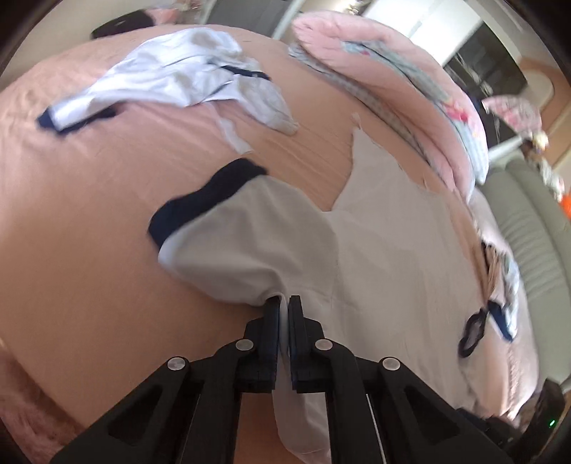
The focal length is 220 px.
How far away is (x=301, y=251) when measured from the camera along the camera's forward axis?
0.155 metres

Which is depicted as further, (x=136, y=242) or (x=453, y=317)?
(x=453, y=317)

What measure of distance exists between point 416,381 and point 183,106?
0.997 feet

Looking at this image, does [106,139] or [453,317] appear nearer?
[106,139]

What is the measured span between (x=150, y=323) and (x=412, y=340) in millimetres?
208

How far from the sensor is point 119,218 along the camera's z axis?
0.419ft

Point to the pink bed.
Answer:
(88,221)

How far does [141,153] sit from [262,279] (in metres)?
0.165

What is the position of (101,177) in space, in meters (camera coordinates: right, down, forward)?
(-0.156, -0.057, 0.136)

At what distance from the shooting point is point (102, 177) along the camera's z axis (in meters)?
0.137

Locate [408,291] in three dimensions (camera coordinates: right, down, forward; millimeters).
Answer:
(126, 48, 189)

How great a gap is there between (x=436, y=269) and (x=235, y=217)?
0.845 feet

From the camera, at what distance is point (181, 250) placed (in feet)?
0.395

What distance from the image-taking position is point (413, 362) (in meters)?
0.151

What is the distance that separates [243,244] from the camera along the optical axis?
0.136 meters

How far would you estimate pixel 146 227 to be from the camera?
13.3cm

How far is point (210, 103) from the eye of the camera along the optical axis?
22.3 centimetres

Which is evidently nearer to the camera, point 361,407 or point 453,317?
point 361,407
